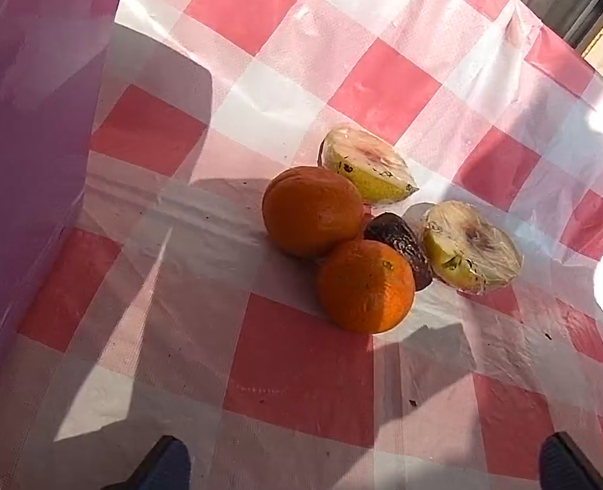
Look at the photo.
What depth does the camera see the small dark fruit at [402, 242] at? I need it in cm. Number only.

19.0

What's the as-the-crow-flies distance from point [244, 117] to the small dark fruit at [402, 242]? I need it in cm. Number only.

13.2

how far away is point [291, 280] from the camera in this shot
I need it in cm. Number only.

18.7

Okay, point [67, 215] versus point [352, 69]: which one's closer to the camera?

point [67, 215]

